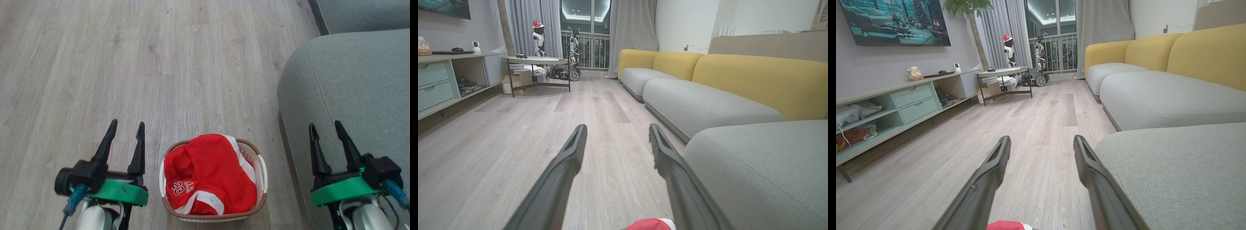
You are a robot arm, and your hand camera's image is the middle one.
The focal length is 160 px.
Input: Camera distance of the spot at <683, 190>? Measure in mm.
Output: 66
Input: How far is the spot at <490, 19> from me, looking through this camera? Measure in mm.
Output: 2116
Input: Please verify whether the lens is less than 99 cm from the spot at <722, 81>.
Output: nope
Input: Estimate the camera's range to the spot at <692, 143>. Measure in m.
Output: 0.637
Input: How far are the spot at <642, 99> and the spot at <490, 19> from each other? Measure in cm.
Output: 241.1
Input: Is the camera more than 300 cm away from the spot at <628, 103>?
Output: nope
